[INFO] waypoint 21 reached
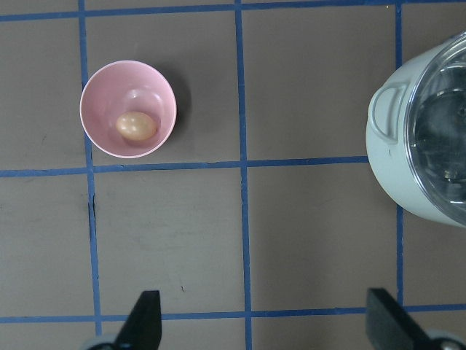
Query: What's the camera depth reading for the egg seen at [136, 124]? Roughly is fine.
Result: 485 millimetres
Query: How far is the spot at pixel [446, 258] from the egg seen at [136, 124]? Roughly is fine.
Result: 516 millimetres
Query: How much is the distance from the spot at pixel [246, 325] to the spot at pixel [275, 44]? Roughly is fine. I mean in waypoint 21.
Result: 440 millimetres
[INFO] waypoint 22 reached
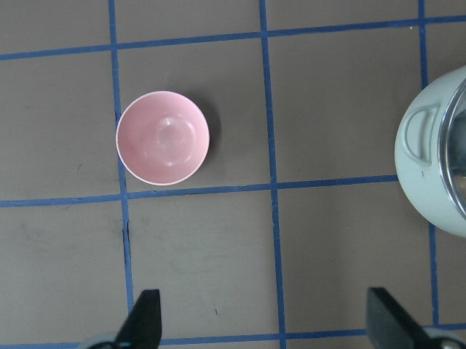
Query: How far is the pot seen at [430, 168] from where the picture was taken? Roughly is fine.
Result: 409 millimetres
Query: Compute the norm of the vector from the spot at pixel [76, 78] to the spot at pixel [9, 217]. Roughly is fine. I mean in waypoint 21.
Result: 245 millimetres
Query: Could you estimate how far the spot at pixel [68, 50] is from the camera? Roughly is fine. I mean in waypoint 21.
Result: 519 millimetres
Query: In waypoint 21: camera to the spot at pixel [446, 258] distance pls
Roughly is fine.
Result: 524 millimetres
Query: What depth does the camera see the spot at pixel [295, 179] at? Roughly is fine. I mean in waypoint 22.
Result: 530 millimetres
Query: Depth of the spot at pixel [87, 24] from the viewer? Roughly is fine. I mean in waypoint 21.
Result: 517 millimetres
